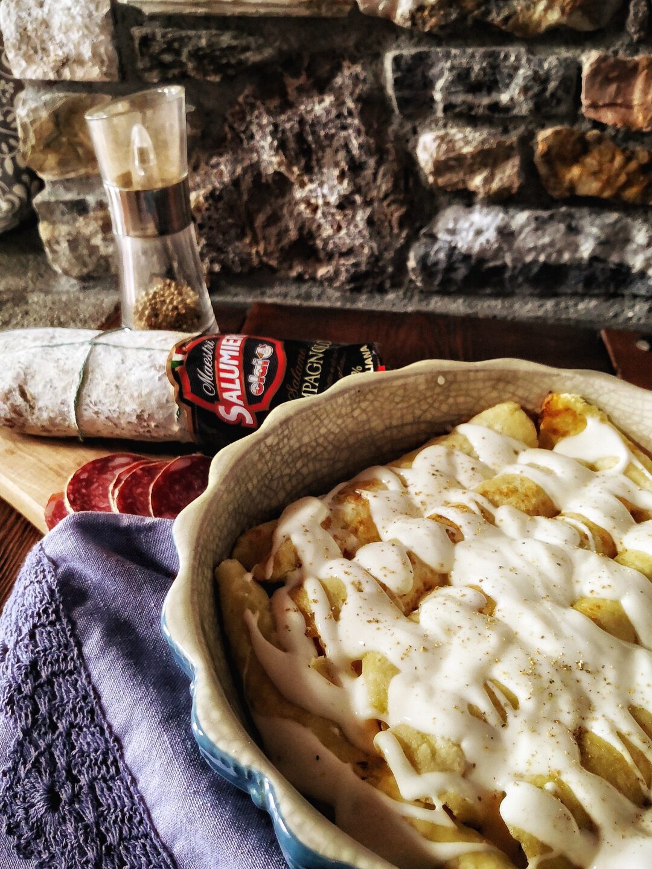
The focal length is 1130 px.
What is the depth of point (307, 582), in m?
0.466
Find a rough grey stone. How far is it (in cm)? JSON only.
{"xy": [303, 183], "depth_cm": 75.8}
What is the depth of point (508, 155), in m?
0.711
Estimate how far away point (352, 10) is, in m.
0.688
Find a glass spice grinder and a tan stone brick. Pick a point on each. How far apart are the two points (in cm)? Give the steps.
Glass spice grinder: pixel (151, 210), depth ≈ 65.9 cm
Tan stone brick: pixel (470, 162), depth ≈ 71.6 cm
Gap across the image ≈ 19.7 cm
Depth gap = 71.6 - 65.9 = 5.7 cm
Distance = sqrt(gap across the image^2 + depth gap^2) = sqrt(19.7^2 + 5.7^2) = 20.5 cm
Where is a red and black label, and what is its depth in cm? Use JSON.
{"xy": [253, 378], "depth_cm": 59.9}
